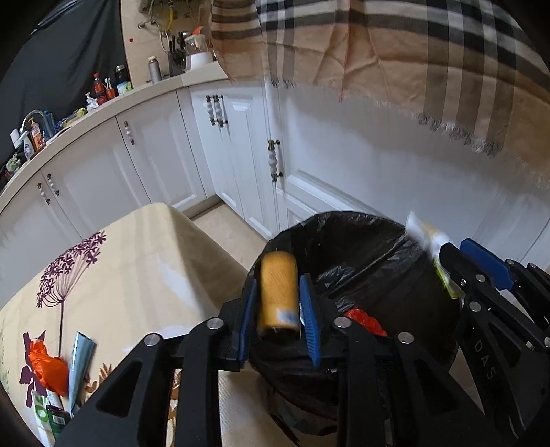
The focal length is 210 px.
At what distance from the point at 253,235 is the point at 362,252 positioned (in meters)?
0.724

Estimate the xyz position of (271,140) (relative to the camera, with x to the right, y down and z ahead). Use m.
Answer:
(-0.016, -0.211, 0.462)

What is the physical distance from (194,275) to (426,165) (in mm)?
319

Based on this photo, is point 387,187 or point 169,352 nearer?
point 169,352

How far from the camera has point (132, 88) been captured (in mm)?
874

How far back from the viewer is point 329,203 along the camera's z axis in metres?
0.453

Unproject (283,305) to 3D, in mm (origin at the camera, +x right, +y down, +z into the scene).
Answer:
(3, 36, 99)

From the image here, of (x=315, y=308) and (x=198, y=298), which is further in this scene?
(x=198, y=298)

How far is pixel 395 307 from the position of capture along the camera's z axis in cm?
26.0

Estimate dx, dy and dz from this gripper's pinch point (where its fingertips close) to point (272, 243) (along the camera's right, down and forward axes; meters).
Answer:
(-0.007, -0.018, 0.142)

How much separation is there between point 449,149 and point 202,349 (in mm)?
319

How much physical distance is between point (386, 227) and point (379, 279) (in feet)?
0.254

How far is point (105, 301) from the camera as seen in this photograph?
0.140 m

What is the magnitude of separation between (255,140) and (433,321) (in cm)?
57.7

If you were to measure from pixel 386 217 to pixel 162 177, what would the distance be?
0.976 m

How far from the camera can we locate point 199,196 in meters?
1.120

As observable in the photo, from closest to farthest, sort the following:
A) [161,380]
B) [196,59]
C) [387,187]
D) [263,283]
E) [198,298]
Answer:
[161,380] < [263,283] < [198,298] < [387,187] < [196,59]

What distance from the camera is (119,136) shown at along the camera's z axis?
25.37 inches

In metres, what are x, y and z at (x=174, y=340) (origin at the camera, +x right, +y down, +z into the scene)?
(-0.042, 0.045, 0.070)

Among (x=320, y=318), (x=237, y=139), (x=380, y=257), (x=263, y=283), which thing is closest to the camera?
(x=320, y=318)

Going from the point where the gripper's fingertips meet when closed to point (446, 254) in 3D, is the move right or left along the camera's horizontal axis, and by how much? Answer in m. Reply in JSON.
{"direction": "right", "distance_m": 0.116}

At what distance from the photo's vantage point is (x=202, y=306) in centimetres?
14.3

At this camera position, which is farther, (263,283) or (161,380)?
(263,283)

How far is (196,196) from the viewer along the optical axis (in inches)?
43.38

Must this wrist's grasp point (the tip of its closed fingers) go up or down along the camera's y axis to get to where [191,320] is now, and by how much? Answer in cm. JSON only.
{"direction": "down", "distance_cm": 2.8}

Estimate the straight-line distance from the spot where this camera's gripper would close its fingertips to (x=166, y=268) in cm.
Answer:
10.3

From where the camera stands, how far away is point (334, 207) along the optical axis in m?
0.446
